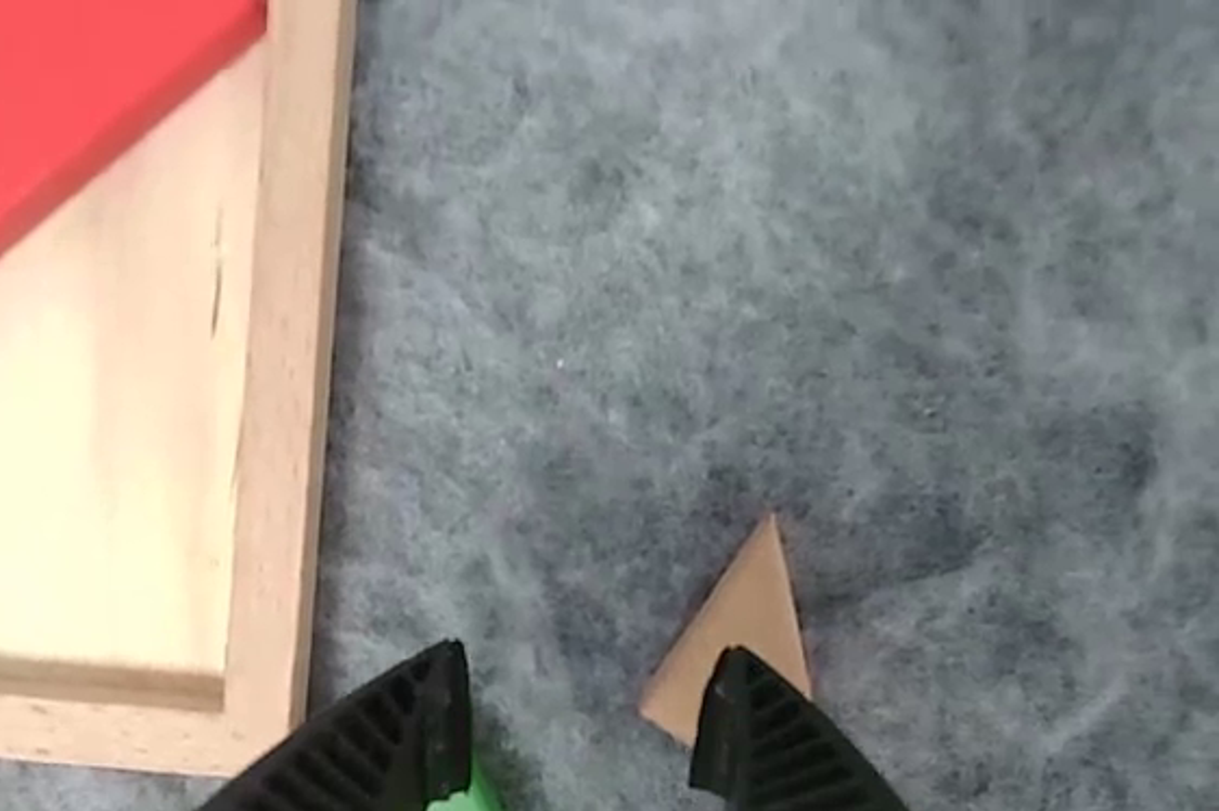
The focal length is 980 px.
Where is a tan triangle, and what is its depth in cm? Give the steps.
Pixel: (749, 612)
Edge pixels: (700, 610), (810, 687)
Span in the image = sqrt((810 - 700)**2 + (687 - 610)**2) = 134 px
Real span ~ 1.9 cm
Distance from the camera = focal length * real span / span in the image = 980 * 1.9 / 134 = 13.9 cm
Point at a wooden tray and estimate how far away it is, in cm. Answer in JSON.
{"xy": [55, 456], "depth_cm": 14.2}
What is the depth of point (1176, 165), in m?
0.140
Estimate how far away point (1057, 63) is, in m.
0.139
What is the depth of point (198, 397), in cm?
14.1
